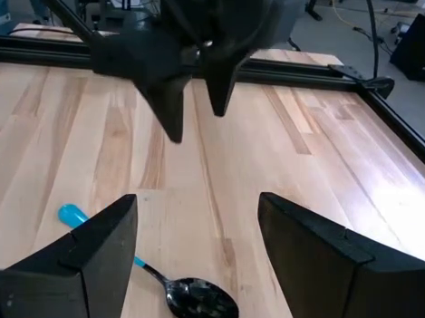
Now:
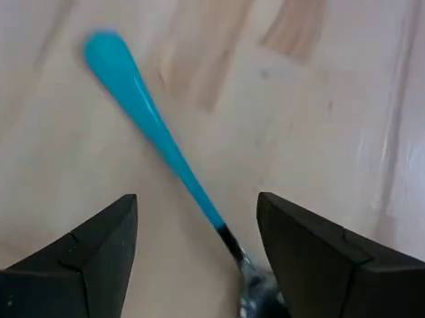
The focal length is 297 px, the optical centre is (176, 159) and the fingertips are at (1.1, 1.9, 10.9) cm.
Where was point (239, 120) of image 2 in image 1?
[140, 221]
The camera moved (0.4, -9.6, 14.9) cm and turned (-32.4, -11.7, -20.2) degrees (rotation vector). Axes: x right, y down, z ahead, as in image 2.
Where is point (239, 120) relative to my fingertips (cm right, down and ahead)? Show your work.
In image 1: (140, 221)
Lens distortion: small
Corrected for the turn = (140, 221) rotated by (32.4, 11.7, 20.2) degrees = (212, 44)
Shift in y = 44 - 120 = -76 px
Pixels from centre = 44 - 159 = -115 px
Depth = (focal length × move down - pixels from centre × move ahead) / shift = (297 × (-9.6) - (-115) × 14.9) / (-76) = (-2851.2 - (-1713.5)) / (-76) = -1137.7 / (-76) = 15.0 cm
Right of the camera = (x - centre x) × depth / focal length = (239 - 176) × 15.0 / 297 = 3.2 cm
Down from the camera = (y - centre y) × depth / focal length = (120 - 159) × 15.0 / 297 = -2.0 cm
Offset = (right, down, depth) - fingertips = (3.2, -2.0, 15.0) - (1.1, 1.9, 10.9) = (2.1, -3.9, 4.1) cm
Between the fingers? no
